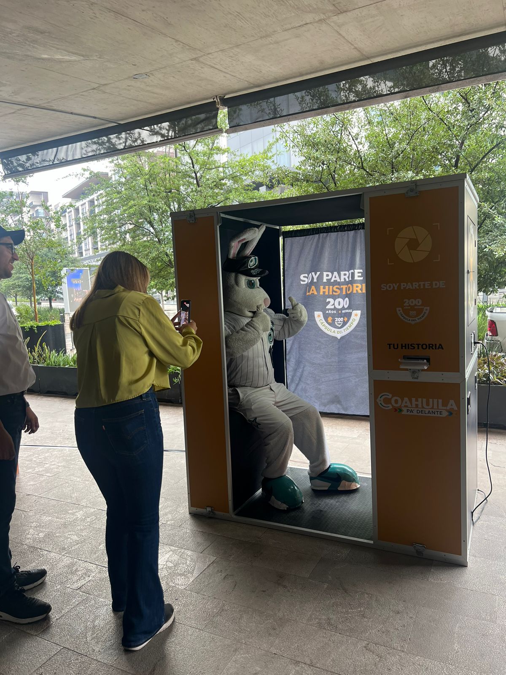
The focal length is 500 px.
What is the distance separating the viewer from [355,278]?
4.34 metres

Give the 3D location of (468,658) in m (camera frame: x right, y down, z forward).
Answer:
(0.94, 1.40, 2.19)

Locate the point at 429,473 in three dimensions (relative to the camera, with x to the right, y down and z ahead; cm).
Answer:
(103, 79, 293)

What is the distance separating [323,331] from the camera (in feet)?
15.1

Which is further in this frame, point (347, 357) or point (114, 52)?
point (347, 357)

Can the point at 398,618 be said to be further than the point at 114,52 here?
No

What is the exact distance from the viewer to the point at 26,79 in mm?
3998

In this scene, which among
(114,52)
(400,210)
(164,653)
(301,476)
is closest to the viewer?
(164,653)

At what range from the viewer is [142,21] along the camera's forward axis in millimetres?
3057

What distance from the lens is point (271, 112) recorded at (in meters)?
4.41

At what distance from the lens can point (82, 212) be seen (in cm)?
1224

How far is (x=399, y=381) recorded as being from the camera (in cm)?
295

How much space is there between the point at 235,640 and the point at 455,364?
71.3 inches

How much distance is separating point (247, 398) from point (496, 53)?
294 centimetres

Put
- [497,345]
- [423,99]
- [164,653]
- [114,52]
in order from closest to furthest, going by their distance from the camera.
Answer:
[164,653] → [114,52] → [497,345] → [423,99]

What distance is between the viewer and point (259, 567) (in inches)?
118

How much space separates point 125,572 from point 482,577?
6.36 feet

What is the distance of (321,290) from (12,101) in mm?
3236

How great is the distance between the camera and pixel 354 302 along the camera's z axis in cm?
446

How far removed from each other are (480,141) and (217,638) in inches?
287

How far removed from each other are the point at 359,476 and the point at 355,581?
5.14 ft

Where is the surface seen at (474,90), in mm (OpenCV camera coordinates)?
(3177, -3539, 7199)

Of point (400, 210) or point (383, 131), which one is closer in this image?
point (400, 210)
